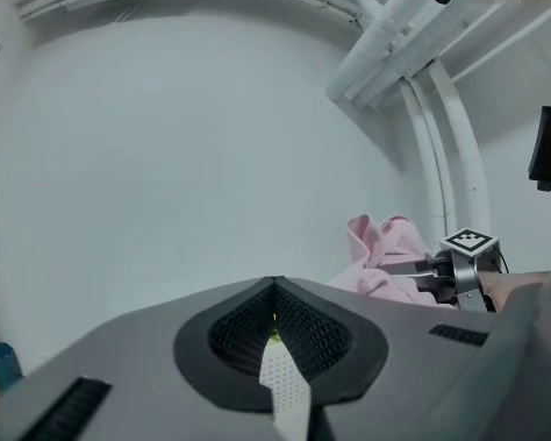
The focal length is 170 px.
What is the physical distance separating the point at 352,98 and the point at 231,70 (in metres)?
0.742

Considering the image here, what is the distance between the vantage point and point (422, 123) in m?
0.618

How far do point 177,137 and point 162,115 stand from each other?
14.6cm

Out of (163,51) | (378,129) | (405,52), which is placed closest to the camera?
(405,52)

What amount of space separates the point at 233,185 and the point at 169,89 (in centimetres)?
58.9

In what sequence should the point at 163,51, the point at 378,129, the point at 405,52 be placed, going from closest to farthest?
the point at 405,52
the point at 163,51
the point at 378,129

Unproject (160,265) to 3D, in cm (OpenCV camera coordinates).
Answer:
(-43.2, 18.5, 60.3)

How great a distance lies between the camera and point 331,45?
89.1 cm

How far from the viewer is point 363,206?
33.49 inches

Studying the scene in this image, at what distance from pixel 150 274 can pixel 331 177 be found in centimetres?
88.6

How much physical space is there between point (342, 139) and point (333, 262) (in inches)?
24.97

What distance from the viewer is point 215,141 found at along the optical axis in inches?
26.30

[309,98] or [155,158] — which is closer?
[155,158]

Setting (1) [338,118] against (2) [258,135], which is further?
(1) [338,118]

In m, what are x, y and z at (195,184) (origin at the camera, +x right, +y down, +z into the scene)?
(-0.315, -0.136, 0.645)

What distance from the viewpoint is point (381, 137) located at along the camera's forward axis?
93.1 cm

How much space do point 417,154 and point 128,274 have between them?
1619 mm

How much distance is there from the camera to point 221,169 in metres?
0.672

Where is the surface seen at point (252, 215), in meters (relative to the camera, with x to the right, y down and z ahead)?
(-0.091, -0.018, 0.699)

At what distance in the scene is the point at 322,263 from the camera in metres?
0.774

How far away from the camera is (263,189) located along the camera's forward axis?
0.715 m

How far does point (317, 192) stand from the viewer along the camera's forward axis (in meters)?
0.781
